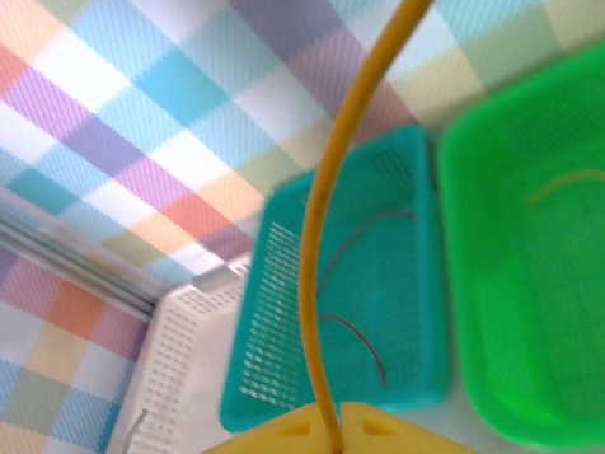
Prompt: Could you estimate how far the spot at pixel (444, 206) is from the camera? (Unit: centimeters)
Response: 50.1 cm

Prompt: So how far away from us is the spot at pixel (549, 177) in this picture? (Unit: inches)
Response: 21.7 in

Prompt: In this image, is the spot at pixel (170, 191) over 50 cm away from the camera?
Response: Yes

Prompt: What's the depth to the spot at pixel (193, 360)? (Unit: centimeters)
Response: 79.4 cm

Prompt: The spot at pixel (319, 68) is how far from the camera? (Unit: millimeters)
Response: 578 mm

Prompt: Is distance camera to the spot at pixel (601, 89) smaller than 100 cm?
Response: Yes

